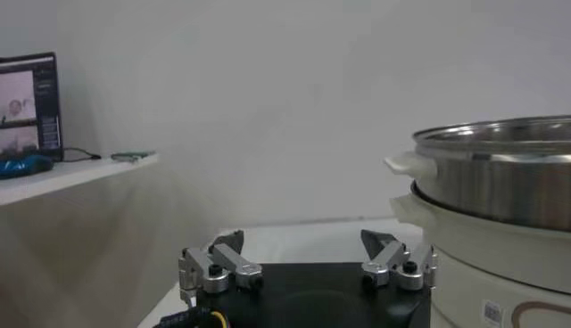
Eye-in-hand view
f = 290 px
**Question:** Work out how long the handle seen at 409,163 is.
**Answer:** 53 mm.

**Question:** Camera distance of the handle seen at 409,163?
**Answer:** 341 mm.

